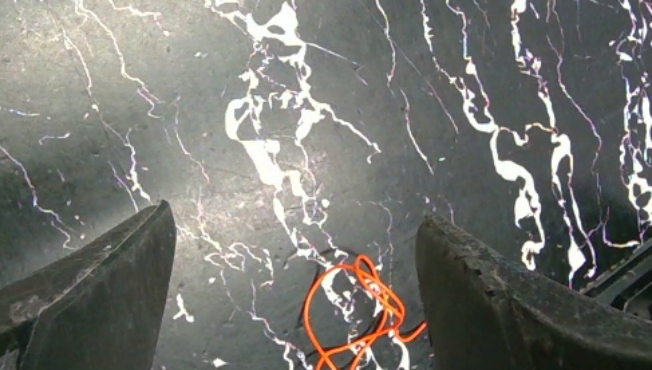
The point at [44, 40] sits 24.4 centimeters from the camera.
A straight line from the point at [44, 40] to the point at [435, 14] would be 21.1 centimeters long.
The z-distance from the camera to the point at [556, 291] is 9.3 centimeters.
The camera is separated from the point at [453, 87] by 34.5 centimeters.
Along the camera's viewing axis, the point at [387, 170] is 33.1 centimeters out.
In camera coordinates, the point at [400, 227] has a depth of 33.8 centimeters.
